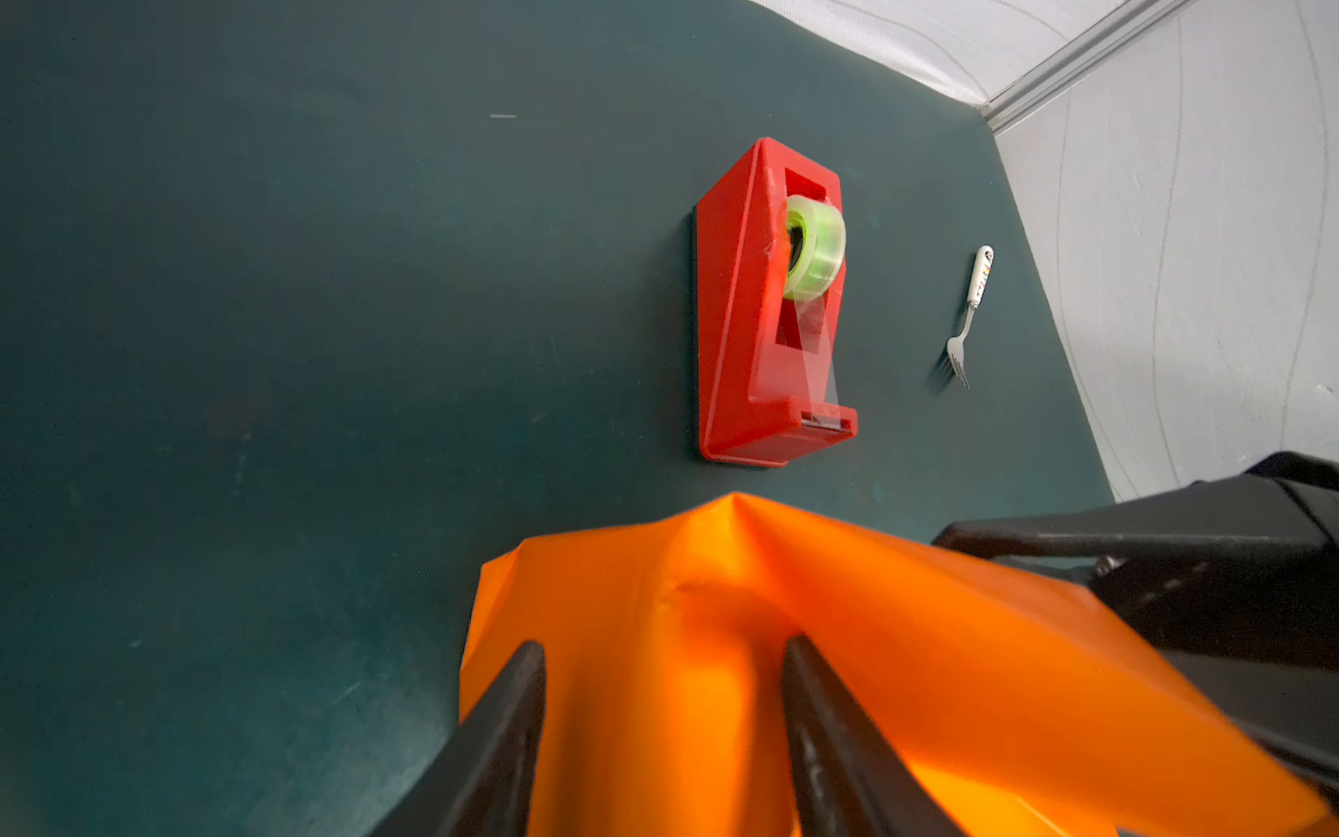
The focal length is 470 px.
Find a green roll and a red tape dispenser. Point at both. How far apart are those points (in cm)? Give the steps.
Green roll: at (816, 228), depth ≈ 22.3 cm
Red tape dispenser: at (769, 216), depth ≈ 23.1 cm
Gap across the image ≈ 2.2 cm
Depth gap = 23.1 - 22.3 = 0.8 cm
Straight-line distance = √(gap across the image² + depth gap²) = √(2.2² + 0.8²) = 2.3 cm
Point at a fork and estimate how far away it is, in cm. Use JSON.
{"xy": [955, 350], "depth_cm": 40.7}
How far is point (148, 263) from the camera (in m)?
0.163
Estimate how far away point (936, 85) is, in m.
0.519
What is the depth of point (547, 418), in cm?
22.0
